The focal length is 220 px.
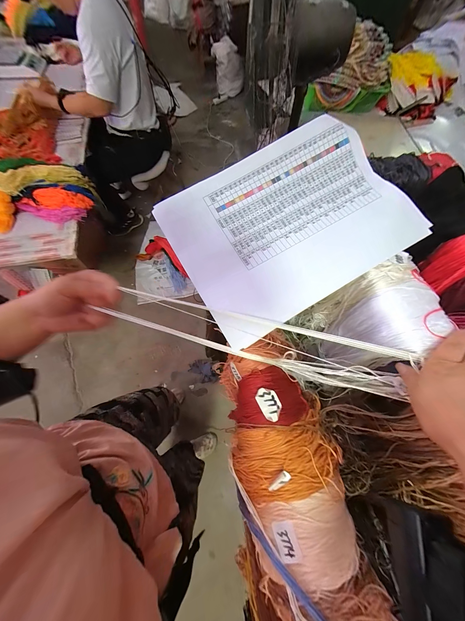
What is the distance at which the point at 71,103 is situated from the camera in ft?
3.485

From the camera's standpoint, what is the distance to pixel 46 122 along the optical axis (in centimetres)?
108.9

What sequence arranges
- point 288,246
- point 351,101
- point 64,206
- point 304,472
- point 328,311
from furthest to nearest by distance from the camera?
point 351,101 > point 64,206 > point 328,311 > point 288,246 > point 304,472

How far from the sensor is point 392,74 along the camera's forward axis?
1.015m

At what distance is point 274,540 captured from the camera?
20.0 centimetres

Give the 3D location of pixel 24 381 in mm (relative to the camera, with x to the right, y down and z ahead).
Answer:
(-255, 87, 274)

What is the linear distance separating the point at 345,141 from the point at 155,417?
2.229 ft

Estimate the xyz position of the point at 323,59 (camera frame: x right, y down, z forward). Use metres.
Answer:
(0.248, -0.685, 0.611)

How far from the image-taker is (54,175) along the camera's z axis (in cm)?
89.9

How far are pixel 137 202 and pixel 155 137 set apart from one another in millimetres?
694

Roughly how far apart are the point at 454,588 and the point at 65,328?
14.98 inches

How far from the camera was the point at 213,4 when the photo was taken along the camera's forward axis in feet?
5.436

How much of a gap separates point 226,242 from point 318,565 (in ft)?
1.047

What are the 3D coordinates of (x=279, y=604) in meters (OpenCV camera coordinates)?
(0.043, 0.269, 0.205)

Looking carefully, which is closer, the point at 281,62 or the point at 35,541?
the point at 35,541

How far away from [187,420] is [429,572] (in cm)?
114.9

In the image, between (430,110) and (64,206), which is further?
(430,110)

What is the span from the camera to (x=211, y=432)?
3.635 ft

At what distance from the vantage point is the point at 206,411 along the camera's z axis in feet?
3.786

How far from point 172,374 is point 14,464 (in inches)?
42.71

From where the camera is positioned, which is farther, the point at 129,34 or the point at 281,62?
the point at 129,34

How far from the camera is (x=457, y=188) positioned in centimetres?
33.6

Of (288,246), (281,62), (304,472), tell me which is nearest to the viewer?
(304,472)
